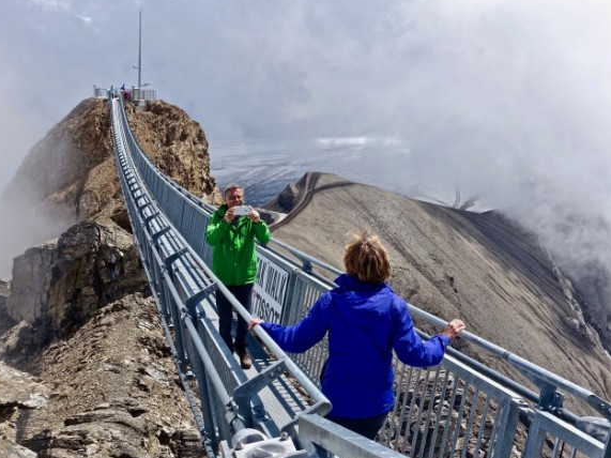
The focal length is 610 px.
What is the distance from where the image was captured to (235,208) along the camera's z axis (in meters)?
5.91

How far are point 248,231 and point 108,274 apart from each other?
1048cm

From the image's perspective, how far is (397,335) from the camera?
3.45 metres

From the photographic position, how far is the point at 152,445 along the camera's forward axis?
8.30m

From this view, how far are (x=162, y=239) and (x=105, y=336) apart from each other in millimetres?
3957

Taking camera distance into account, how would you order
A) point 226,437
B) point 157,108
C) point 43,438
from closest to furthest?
point 226,437 → point 43,438 → point 157,108

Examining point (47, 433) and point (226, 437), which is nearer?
point (226, 437)

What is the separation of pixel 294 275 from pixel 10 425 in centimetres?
493

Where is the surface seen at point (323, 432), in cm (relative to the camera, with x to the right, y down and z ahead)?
(7, 78, 234)

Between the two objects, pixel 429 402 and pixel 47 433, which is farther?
pixel 47 433

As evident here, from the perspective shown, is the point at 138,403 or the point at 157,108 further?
the point at 157,108

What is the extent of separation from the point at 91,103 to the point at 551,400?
4091 cm

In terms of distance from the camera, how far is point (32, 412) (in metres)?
9.59

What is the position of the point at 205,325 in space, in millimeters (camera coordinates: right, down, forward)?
(-817, 795, 4989)

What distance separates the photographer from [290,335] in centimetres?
367

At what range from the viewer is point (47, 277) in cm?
1715

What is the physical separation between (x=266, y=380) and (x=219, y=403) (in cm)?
124

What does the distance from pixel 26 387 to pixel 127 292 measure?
473cm

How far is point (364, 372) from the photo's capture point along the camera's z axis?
11.5ft

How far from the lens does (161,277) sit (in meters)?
8.19

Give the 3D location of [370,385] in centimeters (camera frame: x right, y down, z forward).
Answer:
(37, 90, 353)

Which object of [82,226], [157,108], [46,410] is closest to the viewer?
[46,410]

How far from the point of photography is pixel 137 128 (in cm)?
3347
